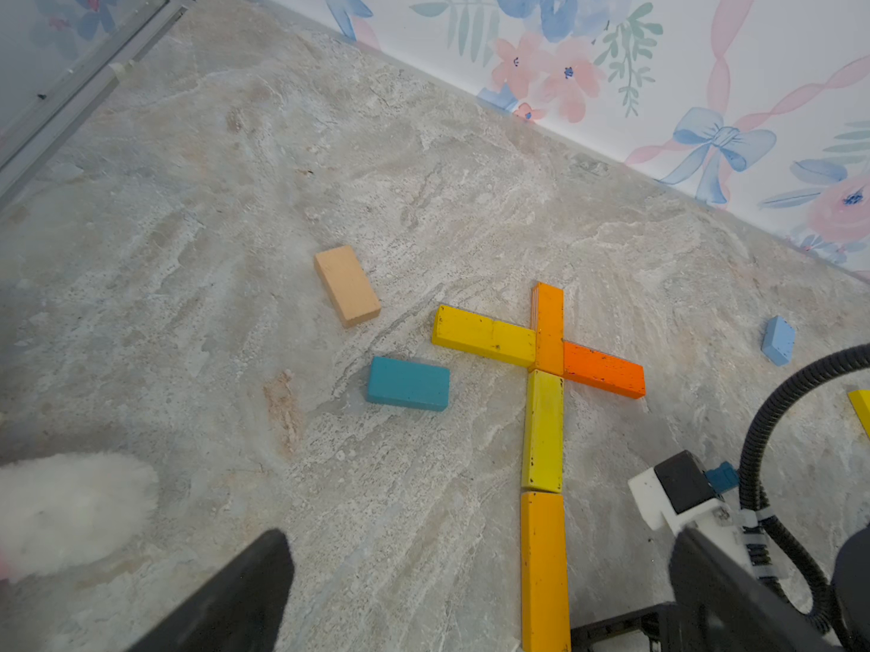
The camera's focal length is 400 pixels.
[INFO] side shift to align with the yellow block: 4.6 centimetres to the right
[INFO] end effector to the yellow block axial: 18.3 centimetres
